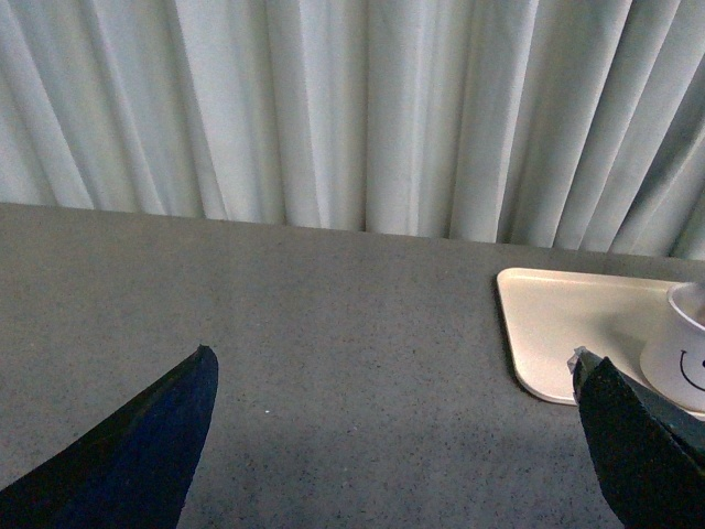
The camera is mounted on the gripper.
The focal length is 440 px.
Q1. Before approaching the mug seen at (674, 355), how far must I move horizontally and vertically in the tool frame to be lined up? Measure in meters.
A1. Go 0.287 m right and 0.197 m down.

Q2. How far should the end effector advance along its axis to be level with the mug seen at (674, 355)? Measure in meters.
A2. Something like 0.229 m.

